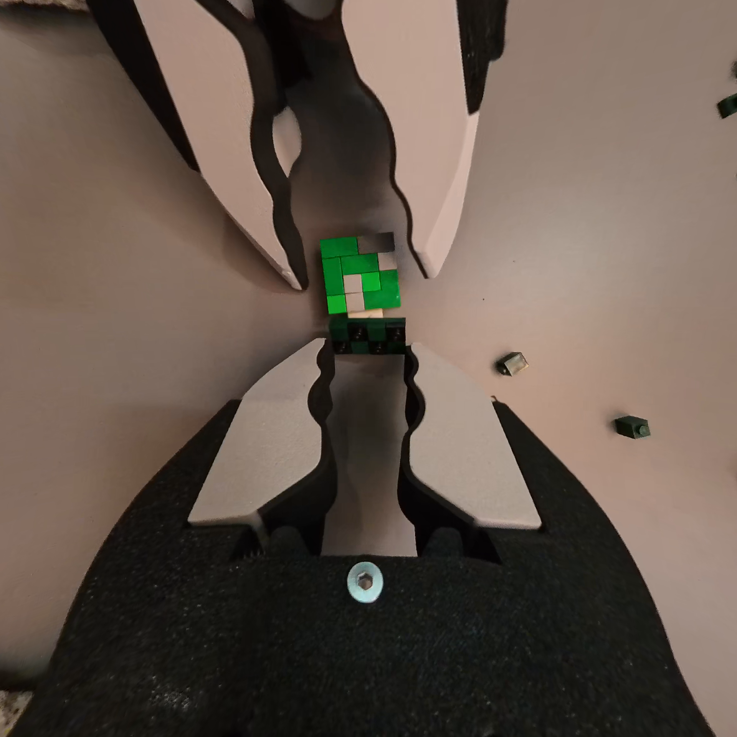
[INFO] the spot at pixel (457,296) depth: 6.0 inches
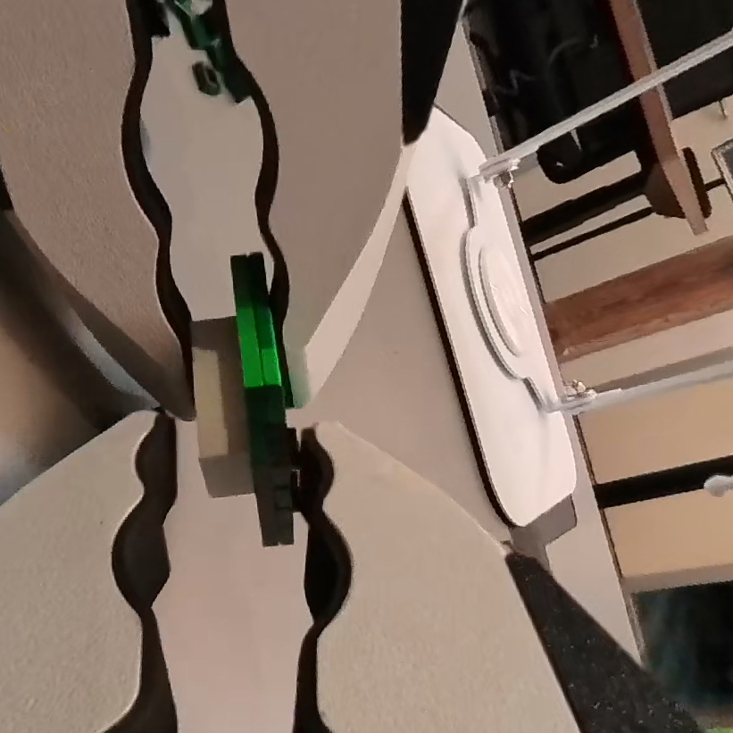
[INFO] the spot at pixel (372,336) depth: 11.0 inches
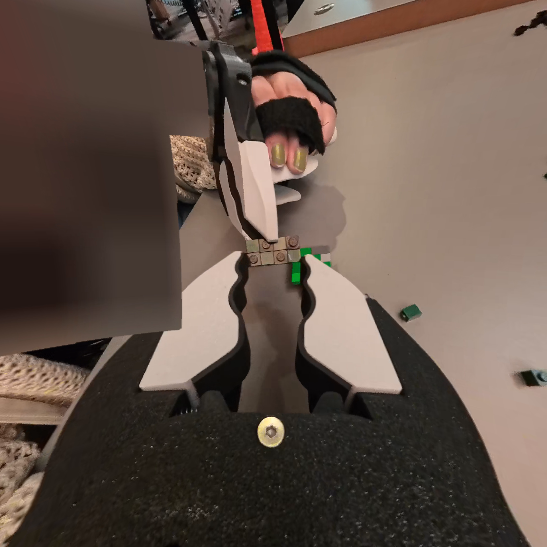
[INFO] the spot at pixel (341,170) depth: 10.0 inches
